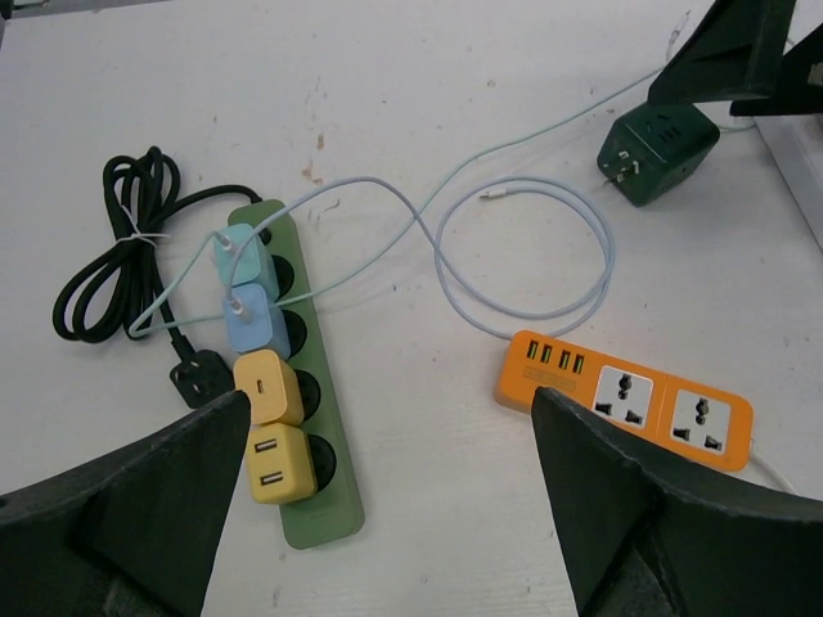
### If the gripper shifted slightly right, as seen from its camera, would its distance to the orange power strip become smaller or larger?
Smaller

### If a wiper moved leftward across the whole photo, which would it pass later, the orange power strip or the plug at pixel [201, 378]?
The plug

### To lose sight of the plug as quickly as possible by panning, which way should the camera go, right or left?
Right

